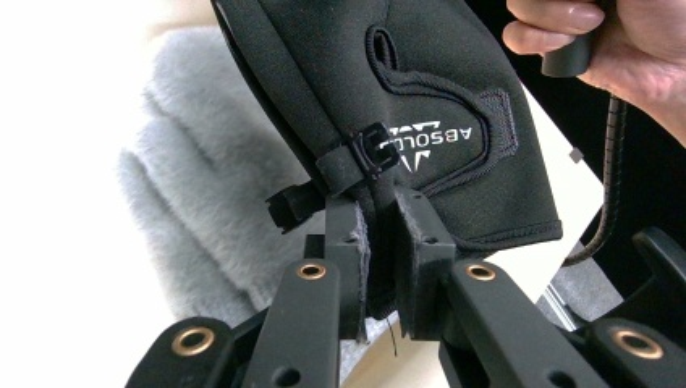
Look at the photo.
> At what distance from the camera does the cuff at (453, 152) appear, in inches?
4.7
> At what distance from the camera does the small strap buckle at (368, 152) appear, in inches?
3.7
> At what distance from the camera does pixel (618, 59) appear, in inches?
7.7
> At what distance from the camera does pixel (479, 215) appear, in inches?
5.0
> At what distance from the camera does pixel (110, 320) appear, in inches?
7.1
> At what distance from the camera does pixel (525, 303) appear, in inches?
2.5
